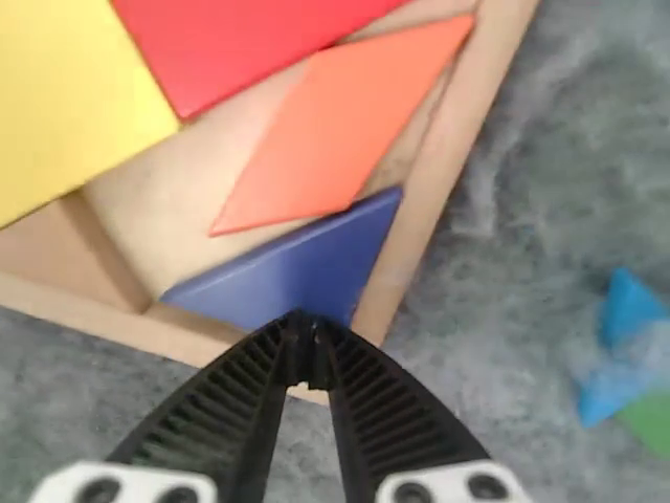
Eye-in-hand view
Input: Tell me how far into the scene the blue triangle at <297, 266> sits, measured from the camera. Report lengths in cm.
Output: about 11.9 centimeters
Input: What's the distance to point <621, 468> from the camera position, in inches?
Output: about 5.7 inches
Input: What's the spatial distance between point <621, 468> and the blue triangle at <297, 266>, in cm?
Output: about 11.9 centimeters
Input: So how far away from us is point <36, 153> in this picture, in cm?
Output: about 11.0 centimeters
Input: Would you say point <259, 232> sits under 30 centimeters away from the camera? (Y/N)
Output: Y
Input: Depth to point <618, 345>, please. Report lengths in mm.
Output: about 115 millimeters
